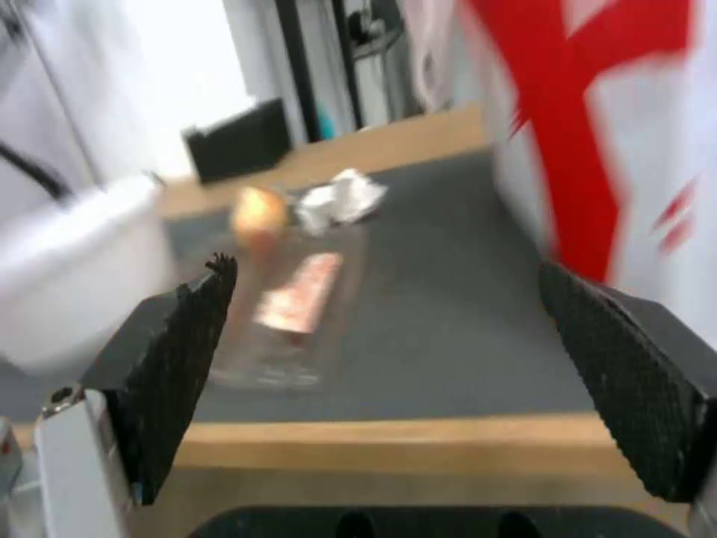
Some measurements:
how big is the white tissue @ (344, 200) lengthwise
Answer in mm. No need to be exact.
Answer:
Around 100 mm long.
